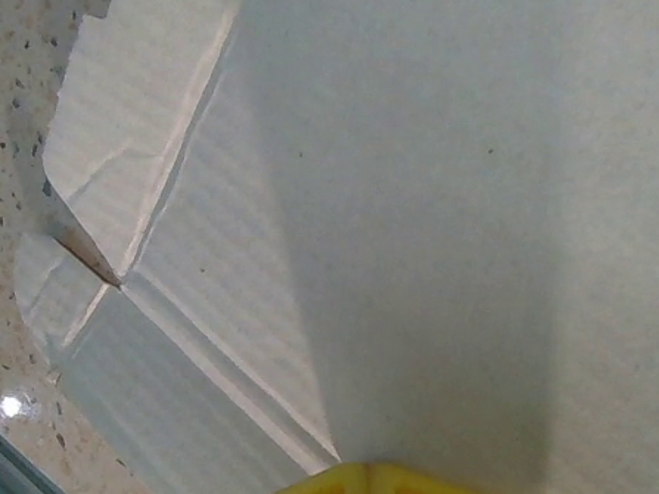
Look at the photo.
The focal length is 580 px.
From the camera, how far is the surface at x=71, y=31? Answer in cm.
11.7 cm
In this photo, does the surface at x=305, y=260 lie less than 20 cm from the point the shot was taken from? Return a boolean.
true
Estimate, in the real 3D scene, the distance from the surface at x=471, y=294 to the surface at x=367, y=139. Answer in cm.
2.8 cm
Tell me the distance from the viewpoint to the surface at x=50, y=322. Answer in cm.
13.0 cm
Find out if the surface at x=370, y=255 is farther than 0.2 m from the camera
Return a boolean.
false
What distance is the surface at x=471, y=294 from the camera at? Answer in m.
0.081 m
